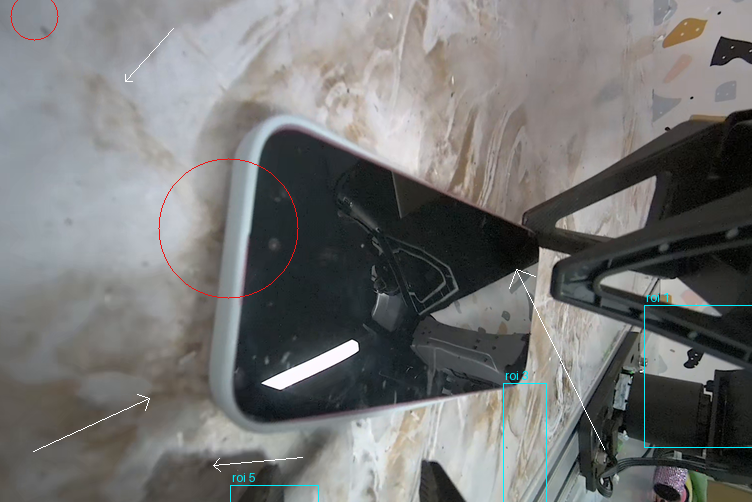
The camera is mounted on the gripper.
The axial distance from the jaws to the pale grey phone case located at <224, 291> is 1.0 cm.
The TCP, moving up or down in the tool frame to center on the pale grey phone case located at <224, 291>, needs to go 5.3 cm up.
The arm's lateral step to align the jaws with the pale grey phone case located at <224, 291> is 2.9 cm left.
